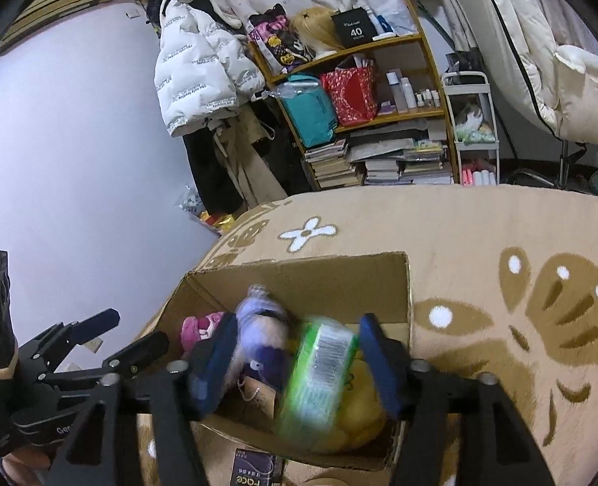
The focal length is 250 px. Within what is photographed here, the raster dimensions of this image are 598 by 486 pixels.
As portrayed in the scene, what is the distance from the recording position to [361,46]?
2.251 feet

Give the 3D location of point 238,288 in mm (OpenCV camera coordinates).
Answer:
(-66, 49, 260)

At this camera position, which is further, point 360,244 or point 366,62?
point 366,62

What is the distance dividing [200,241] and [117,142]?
73.4 centimetres

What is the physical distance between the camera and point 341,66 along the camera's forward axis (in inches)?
31.38

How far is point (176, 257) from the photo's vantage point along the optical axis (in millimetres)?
1203

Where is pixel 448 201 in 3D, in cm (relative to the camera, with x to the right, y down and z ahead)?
(25.0, -7.1, 35.4)

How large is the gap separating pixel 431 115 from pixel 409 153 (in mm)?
204

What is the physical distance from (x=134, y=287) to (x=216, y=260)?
815 mm

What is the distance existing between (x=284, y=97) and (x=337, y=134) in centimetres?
29.1

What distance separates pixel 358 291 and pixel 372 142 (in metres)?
0.974

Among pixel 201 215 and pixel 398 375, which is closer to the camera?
pixel 398 375

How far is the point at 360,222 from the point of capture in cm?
40.4

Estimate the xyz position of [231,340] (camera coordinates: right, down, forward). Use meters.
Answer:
(-0.030, 0.042, 0.098)

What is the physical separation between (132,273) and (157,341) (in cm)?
112.8

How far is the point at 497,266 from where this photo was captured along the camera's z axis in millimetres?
225

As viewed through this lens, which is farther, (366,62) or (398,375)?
(366,62)

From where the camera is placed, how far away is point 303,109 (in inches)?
35.63

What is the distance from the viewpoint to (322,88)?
2.849ft

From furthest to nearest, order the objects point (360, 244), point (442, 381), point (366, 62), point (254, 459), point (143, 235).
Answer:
point (143, 235)
point (366, 62)
point (360, 244)
point (254, 459)
point (442, 381)

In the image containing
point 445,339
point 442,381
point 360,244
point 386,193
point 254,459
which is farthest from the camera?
point 386,193

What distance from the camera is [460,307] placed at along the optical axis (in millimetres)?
216

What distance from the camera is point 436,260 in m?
0.278
